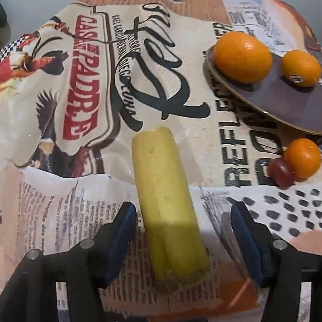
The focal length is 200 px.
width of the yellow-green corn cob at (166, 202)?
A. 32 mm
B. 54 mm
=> A
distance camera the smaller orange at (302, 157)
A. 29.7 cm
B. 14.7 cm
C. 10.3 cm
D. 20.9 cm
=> B
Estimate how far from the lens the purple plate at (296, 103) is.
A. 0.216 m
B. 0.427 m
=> A
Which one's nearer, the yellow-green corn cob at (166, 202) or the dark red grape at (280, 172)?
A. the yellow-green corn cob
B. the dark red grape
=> A
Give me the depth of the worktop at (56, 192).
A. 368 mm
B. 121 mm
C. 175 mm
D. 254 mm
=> B
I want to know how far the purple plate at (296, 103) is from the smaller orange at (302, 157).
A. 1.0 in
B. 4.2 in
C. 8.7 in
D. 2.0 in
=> B
